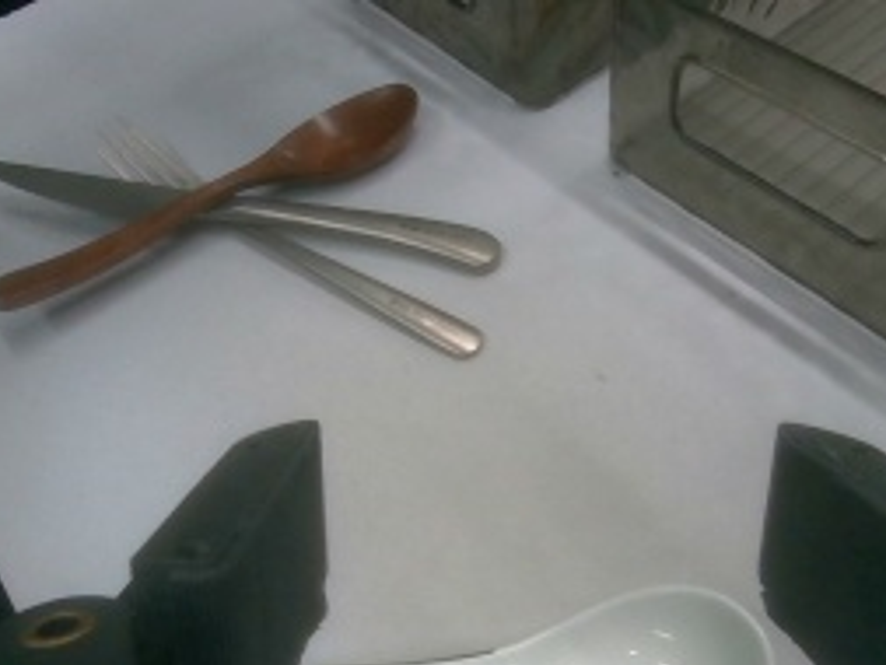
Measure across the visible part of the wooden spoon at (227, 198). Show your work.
Actual size: about 17.6 cm
Opposite edges: (6, 309), (413, 106)
Size in the image = sqrt((413 - 6)^2 + (309 - 106)^2) = 455 px
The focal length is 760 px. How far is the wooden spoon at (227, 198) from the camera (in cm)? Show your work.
Depth = focal length * actual size / size in the image = 760 * 17.6 / 455 = 29.4 cm
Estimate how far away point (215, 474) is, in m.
0.09
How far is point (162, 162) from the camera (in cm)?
33.0
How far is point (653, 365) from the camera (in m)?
0.25
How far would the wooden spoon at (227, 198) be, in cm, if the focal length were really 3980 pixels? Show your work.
Depth = focal length * actual size / size in the image = 3980 * 17.6 / 455 = 154.0 cm
